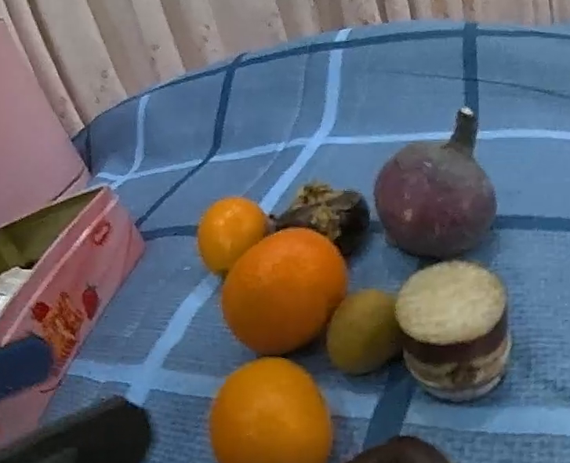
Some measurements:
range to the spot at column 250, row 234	22.3 cm
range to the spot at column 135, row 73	110.5 cm
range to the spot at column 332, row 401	14.9 cm
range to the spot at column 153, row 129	46.0 cm
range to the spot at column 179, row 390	17.9 cm
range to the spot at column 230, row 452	12.0 cm
